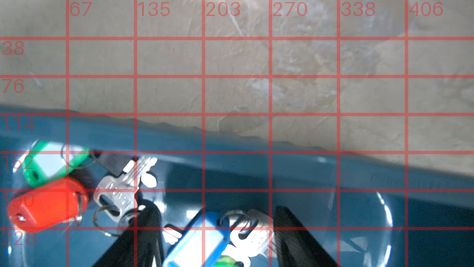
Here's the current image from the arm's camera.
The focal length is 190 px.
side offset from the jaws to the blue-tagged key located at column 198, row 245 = 1.0cm to the left.
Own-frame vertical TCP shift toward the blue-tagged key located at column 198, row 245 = Down.
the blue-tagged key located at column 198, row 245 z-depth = 10.2cm.
